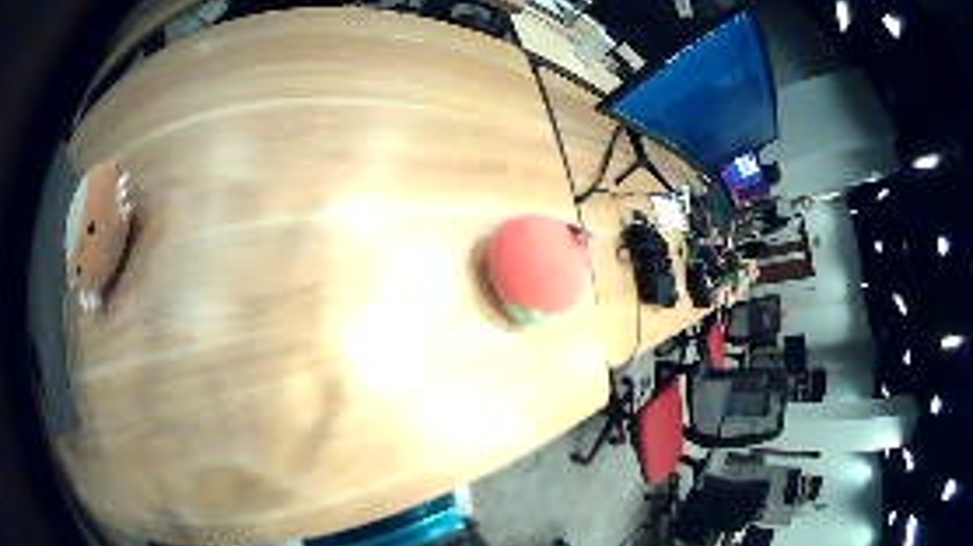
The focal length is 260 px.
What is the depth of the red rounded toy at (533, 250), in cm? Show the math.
True span ≈ 10.7 cm
Edges: (525, 214), (549, 313)
Span in pixels = √((549 − 525)² + (313 − 214)²) = 102 px
Distance = focal length × true span / span in pixels = 260 × 10.7 / 102 = 27.3 cm
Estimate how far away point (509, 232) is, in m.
0.27
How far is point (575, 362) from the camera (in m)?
0.39
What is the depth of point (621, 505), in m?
1.51
